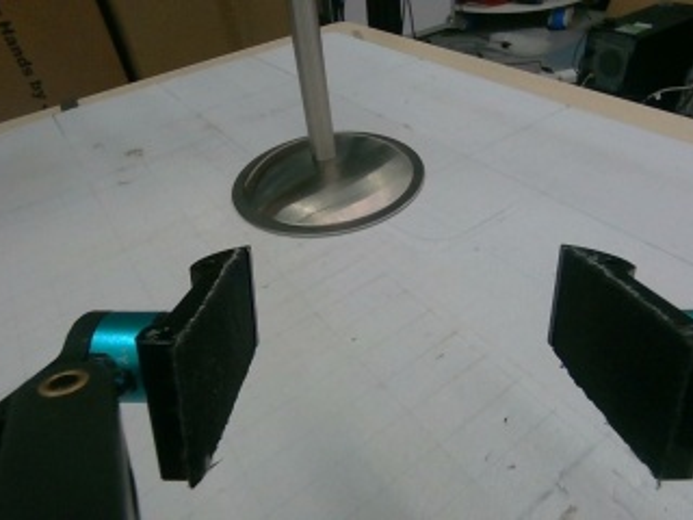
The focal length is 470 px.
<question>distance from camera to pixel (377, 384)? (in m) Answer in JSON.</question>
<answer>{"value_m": 0.221}</answer>
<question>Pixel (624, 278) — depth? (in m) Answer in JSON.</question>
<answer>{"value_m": 0.084}</answer>
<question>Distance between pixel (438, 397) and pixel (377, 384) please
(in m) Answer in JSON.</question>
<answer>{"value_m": 0.028}</answer>
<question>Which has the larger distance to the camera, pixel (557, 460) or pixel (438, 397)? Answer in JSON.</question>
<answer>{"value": "pixel (438, 397)"}</answer>
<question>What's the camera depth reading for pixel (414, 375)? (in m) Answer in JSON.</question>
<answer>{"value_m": 0.222}</answer>
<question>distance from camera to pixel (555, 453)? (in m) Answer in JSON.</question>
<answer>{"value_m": 0.186}</answer>
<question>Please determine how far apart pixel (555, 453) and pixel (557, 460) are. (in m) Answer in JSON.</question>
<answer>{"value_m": 0.003}</answer>
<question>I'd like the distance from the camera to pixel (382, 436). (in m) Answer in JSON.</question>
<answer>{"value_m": 0.201}</answer>
